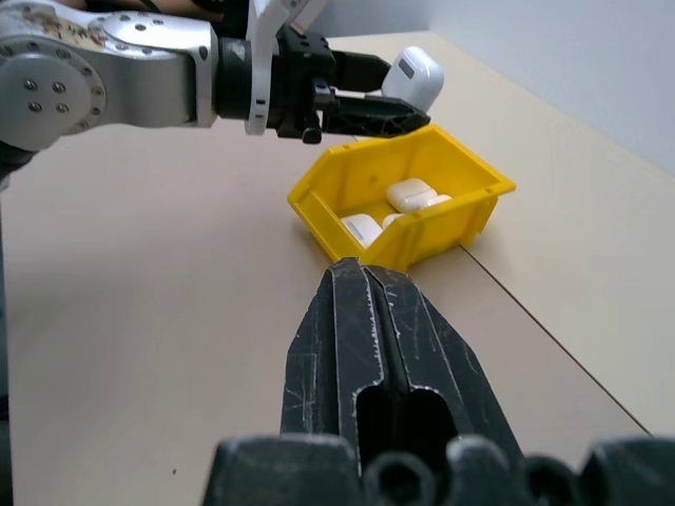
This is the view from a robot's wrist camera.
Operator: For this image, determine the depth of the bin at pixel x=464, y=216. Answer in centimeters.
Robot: The bin at pixel x=464, y=216 sits about 37.7 centimeters away.
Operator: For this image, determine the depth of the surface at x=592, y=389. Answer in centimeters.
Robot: The surface at x=592, y=389 sits about 32.4 centimeters away.
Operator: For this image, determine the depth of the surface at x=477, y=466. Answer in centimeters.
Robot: The surface at x=477, y=466 sits about 4.8 centimeters away.
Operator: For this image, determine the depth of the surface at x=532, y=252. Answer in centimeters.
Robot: The surface at x=532, y=252 sits about 42.3 centimeters away.
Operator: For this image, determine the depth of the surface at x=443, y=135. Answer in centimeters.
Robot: The surface at x=443, y=135 sits about 42.2 centimeters away.
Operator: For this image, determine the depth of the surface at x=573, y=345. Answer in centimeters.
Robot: The surface at x=573, y=345 sits about 35.1 centimeters away.
